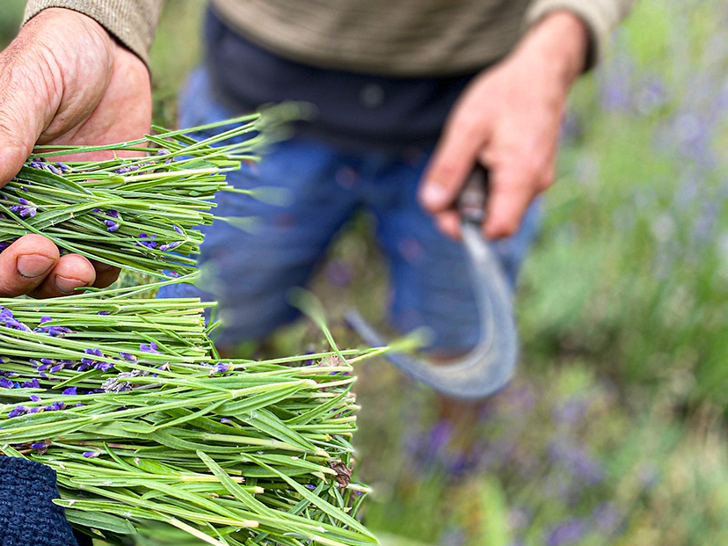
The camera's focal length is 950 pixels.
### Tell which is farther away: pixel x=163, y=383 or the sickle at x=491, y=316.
the sickle at x=491, y=316

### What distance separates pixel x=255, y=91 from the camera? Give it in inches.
50 inches

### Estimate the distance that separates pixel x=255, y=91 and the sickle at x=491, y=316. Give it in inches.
19 inches

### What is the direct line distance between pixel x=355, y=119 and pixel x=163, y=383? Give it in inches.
29 inches

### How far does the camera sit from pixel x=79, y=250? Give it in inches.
25 inches

